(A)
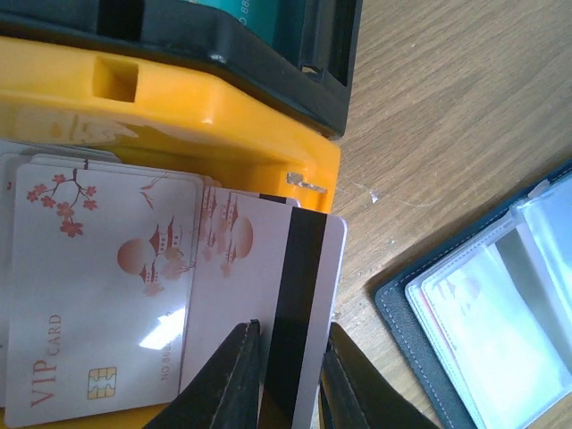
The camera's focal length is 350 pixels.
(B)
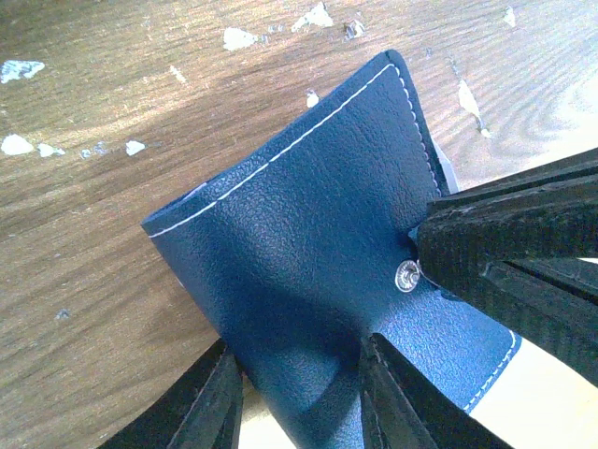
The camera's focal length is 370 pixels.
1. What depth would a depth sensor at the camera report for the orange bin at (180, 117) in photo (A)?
2.5in.
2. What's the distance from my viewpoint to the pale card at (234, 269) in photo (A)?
4.0in.
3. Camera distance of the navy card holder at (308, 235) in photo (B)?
3.2in.
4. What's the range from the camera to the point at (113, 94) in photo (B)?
3.3in.
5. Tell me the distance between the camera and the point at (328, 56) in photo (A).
3.8in.
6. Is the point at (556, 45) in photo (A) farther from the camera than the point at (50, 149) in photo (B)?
Yep.
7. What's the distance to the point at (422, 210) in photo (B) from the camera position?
3.8in.
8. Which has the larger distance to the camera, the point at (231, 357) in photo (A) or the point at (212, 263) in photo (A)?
The point at (212, 263) in photo (A).
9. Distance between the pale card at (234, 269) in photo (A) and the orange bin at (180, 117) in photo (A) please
2.0in.
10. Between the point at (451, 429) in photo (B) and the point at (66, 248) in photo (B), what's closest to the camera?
The point at (451, 429) in photo (B).
